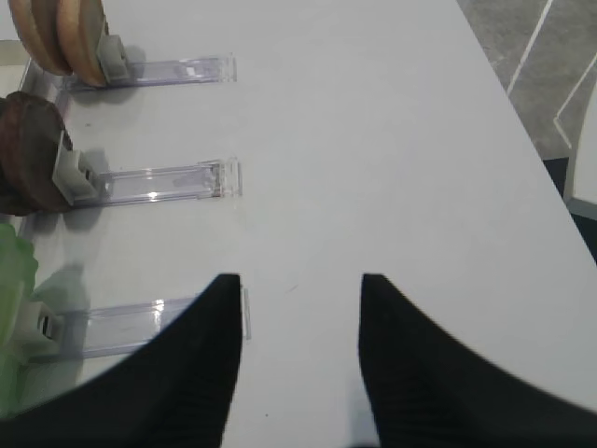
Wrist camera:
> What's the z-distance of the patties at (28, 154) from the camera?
It's about 32 centimeters away.
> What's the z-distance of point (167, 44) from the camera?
It's about 51 centimeters away.
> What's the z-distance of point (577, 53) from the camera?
It's about 179 centimeters away.
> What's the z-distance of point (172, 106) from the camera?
It's about 45 centimeters away.
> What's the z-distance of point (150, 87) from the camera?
It's about 47 centimeters away.
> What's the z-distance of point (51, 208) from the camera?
It's about 35 centimeters away.
